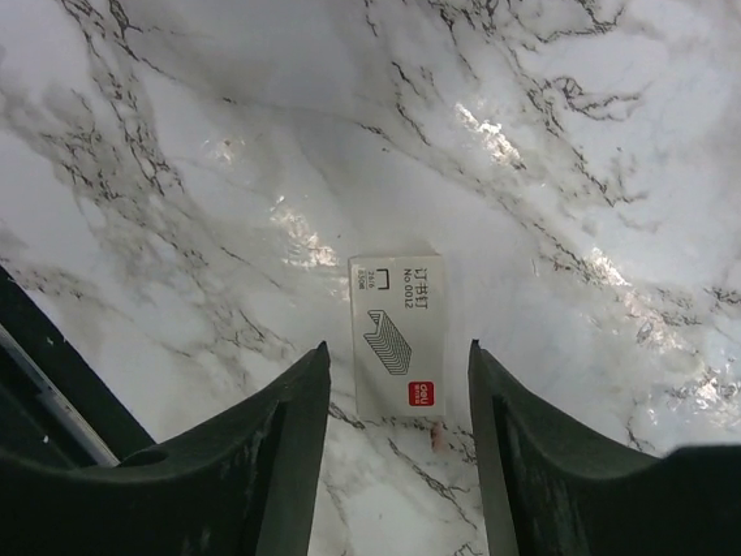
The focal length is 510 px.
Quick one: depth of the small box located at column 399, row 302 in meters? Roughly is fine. ~0.17 m
